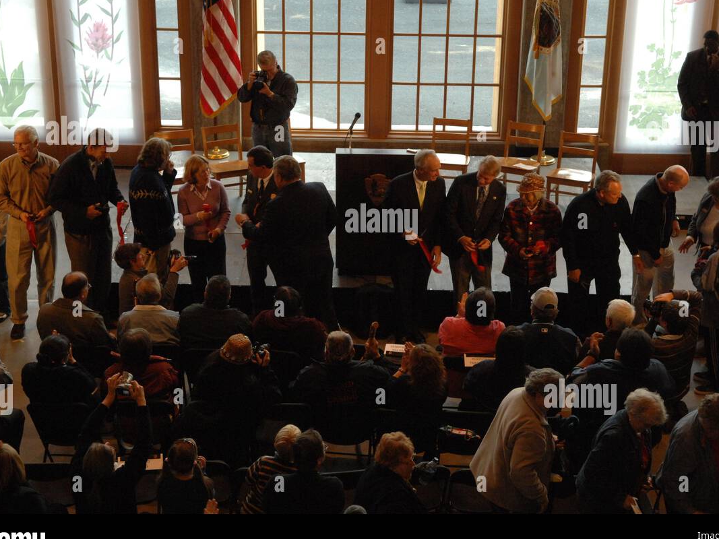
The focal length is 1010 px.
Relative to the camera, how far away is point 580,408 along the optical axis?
540 centimetres

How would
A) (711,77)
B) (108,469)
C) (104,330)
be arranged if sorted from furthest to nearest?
(711,77) > (104,330) > (108,469)

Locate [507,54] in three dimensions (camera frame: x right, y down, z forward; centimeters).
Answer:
(163, -236, 1110)

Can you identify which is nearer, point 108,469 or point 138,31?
point 108,469

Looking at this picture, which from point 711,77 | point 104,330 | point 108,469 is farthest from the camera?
point 711,77

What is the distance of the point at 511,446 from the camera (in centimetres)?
484

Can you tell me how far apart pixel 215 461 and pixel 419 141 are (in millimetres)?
6801

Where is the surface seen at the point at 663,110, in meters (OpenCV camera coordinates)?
(3.36, -1.75, 11.11)

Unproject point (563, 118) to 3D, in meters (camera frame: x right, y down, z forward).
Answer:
(2.25, -1.68, 11.16)

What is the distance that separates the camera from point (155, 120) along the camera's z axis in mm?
11277

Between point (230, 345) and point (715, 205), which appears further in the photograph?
point (715, 205)

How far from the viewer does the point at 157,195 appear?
7205mm

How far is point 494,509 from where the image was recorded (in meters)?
5.08

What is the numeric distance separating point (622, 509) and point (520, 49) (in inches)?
281

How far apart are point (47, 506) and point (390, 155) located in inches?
163

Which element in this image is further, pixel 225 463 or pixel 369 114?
pixel 369 114

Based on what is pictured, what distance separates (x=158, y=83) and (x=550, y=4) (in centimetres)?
431

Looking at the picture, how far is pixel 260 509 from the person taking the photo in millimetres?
4705

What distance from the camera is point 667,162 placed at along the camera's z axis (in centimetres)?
1132

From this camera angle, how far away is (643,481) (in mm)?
4988

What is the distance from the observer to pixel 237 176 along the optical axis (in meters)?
9.83

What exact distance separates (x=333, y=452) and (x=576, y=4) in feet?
21.5

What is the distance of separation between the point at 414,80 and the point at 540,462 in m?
9.22
